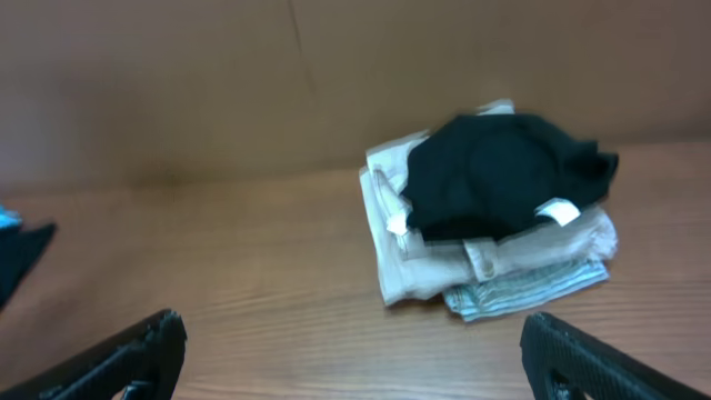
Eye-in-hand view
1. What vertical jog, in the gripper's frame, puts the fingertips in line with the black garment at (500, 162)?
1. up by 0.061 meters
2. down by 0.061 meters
2. down by 0.061 meters
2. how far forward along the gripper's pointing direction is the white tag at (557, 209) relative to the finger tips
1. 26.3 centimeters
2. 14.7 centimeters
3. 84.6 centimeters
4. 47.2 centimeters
1. 26.3 centimeters
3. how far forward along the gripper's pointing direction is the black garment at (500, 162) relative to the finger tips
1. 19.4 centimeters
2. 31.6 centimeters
2. 31.6 centimeters
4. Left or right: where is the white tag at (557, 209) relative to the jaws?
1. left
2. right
2. right
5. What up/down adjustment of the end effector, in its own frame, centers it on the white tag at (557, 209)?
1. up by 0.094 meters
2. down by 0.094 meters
2. down by 0.094 meters
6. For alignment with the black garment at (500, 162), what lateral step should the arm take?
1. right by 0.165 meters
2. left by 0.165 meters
1. right by 0.165 meters
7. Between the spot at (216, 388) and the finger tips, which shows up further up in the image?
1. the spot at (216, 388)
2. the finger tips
2. the finger tips
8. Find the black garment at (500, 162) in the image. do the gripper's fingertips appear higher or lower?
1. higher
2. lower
2. lower
